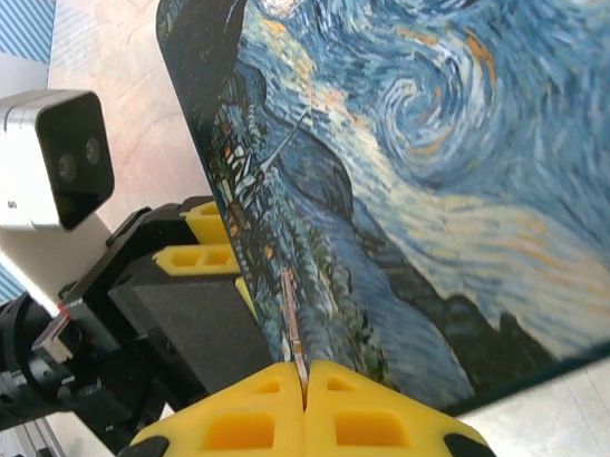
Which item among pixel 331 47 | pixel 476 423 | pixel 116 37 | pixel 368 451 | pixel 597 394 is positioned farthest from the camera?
pixel 116 37

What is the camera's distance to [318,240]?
10.6 centimetres

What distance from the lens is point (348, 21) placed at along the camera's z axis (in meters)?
0.098

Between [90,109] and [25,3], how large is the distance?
0.582 meters

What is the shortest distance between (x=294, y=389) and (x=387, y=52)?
0.069 m

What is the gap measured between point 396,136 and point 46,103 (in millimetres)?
116

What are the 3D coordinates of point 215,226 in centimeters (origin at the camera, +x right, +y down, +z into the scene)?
(-3.6, -0.1, 17.9)

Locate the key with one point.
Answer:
(292, 327)

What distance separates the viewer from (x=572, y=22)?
0.067m

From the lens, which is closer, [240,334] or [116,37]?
[240,334]

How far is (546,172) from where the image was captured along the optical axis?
69 mm

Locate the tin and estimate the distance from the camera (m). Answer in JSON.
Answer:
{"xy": [447, 154], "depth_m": 0.082}

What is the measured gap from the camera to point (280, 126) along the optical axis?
114mm

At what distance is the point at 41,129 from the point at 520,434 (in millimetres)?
179

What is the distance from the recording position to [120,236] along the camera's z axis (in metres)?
0.181

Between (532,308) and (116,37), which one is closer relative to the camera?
(532,308)

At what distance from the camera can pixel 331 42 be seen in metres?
0.101

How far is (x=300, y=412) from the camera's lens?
7.1 cm

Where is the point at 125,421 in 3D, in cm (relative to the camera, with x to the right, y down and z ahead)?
(-6.4, 6.9, 15.6)
